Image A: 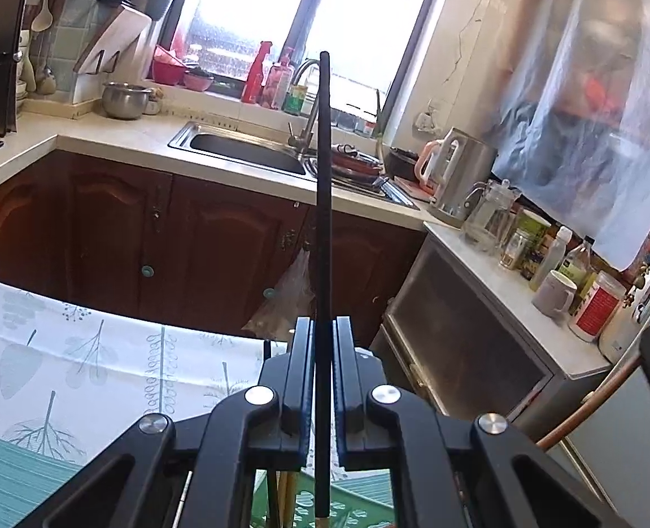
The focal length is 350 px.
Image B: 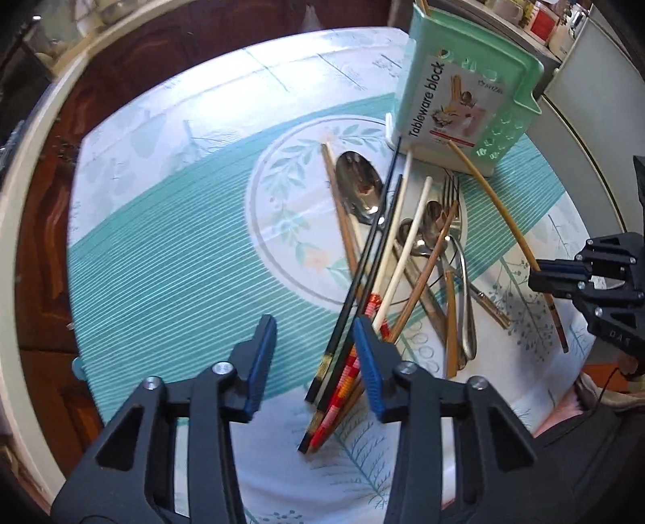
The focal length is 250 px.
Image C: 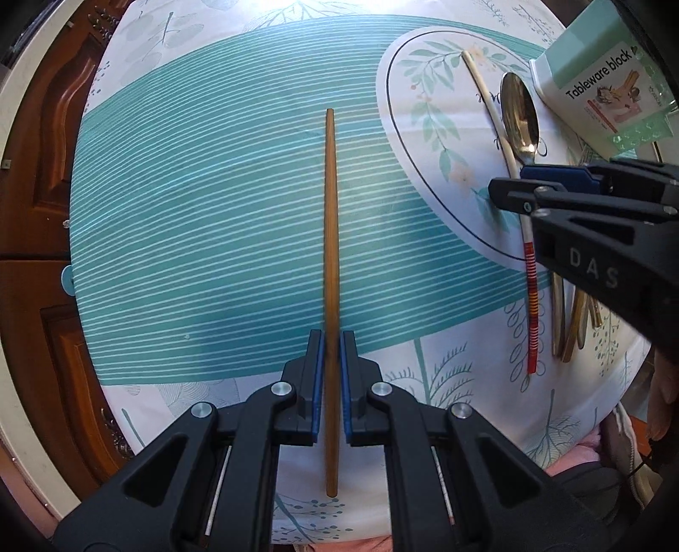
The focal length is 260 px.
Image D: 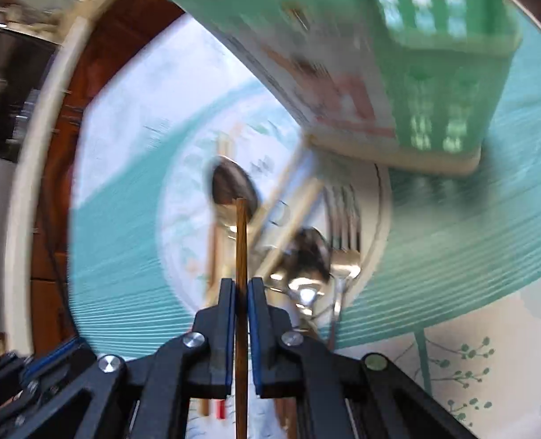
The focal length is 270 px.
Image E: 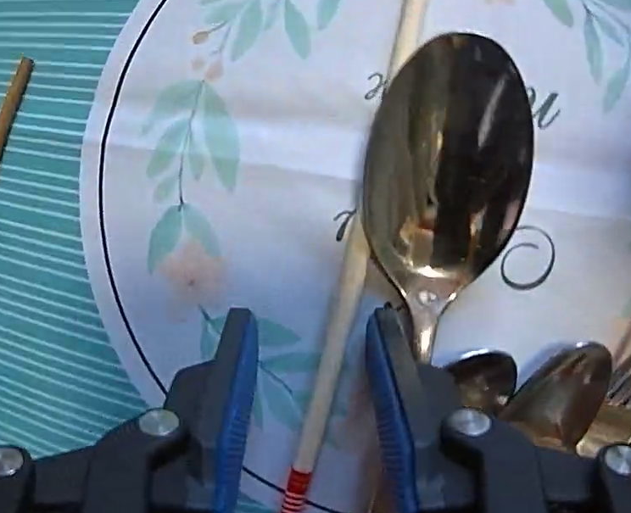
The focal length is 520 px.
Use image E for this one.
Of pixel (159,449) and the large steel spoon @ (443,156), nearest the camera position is pixel (159,449).
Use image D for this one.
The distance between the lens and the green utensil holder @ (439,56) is 6.5 cm.
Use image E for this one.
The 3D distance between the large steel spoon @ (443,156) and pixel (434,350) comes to 4.7 cm.
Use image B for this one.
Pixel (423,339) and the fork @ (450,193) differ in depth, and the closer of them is pixel (423,339).
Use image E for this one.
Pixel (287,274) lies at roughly 12.6 cm from the camera.
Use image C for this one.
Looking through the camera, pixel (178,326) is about 12.8 cm away.
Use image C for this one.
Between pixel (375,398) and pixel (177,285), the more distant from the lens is pixel (177,285).
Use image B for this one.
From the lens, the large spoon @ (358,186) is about 15.5 cm away.
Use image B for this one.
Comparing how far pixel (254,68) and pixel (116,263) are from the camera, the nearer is pixel (116,263).
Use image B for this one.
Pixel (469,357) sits 12.0 cm from the camera.
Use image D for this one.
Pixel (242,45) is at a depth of 10.0 cm.
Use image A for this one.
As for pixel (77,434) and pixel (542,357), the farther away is pixel (542,357).
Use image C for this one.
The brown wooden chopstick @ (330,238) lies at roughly 13.0 cm from the camera.
